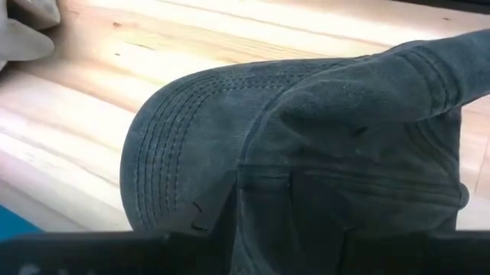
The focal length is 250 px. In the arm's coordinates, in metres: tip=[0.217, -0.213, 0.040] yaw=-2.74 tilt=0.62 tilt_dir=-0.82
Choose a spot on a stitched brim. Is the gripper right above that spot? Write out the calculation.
Stitched brim: at (172, 145)
Where the gripper would land: (270, 181)
Offset right in the image ≈ -0.055 m
Offset up in the image ≈ 0.021 m
Image right, in the arm's axes = (cos(yaw), sin(yaw)) = (cos(-2.74), sin(-2.74)) = (-0.920, -0.391)
Image up, in the arm's axes = (-sin(yaw), cos(yaw)) = (0.391, -0.920)
Move = offset right · image right + offset up · image up = -0.055 · (-0.920, -0.391) + 0.021 · (0.391, -0.920) = (0.059, 0.002) m
Goal = tip + move = (0.217, -0.213) + (0.059, 0.002) = (0.276, -0.211) m
Length of the move = √(0.059² + 0.002²) = 0.059 m
Lined up (within 0.02 m)? 0.059 ≥ 0.02, so no
